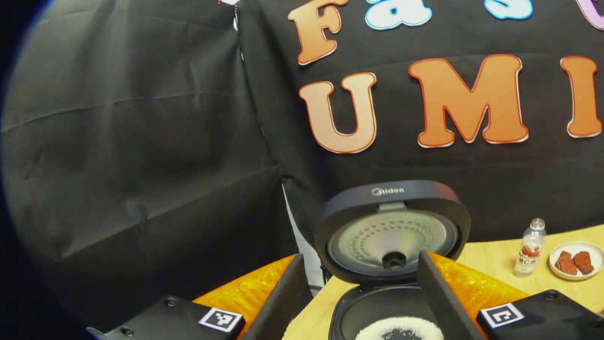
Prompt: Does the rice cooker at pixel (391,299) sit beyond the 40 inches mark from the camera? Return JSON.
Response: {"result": false}

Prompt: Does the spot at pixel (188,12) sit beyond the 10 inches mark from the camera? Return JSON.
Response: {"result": true}

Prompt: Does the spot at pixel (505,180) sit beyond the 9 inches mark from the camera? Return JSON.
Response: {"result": true}

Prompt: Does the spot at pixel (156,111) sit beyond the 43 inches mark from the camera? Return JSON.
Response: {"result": false}

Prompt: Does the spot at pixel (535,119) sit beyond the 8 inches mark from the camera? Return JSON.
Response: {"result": true}

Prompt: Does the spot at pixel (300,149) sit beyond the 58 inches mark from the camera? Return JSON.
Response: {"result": false}

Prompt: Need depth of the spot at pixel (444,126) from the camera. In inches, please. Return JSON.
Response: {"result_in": 25.4}

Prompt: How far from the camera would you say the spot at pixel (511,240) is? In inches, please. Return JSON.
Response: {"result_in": 22.2}

